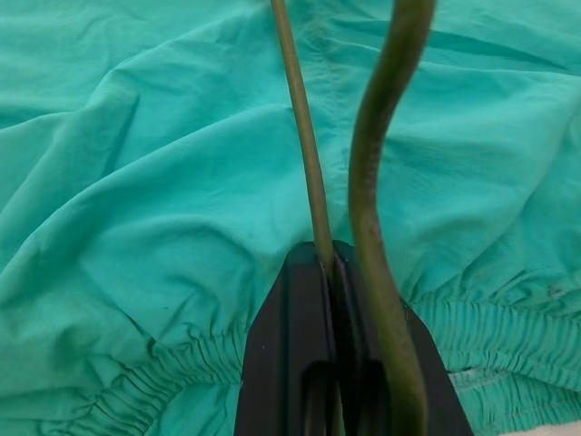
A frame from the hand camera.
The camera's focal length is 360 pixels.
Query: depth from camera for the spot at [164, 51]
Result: 13.5 centimetres
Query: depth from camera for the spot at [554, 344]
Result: 11.1 centimetres
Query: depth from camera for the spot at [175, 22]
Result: 14.5 centimetres
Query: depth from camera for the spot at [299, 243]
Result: 9.0 centimetres
